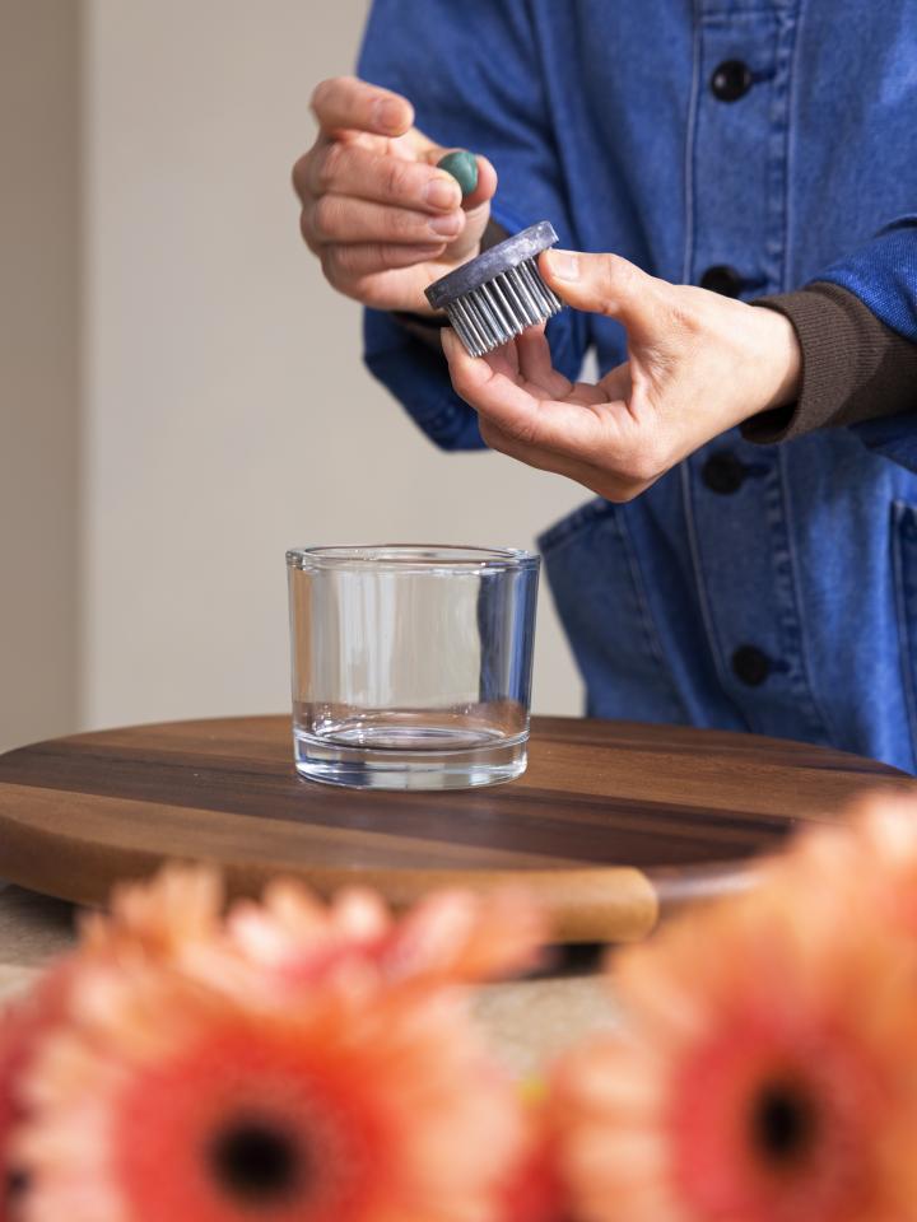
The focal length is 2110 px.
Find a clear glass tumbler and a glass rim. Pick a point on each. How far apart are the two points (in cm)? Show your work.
Clear glass tumbler: pixel (412, 665), depth ~ 82.2 cm
Glass rim: pixel (412, 556), depth ~ 85.8 cm
Difference across the image ~ 4.3 cm
Depth difference = 85.8 - 82.2 = 3.6 cm
Straight-line distance = sqrt(difference across the image**2 + depth difference**2) = sqrt(4.3**2 + 3.6**2) = 5.6 cm
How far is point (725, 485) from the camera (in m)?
1.099
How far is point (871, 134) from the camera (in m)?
1.033
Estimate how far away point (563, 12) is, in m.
1.175
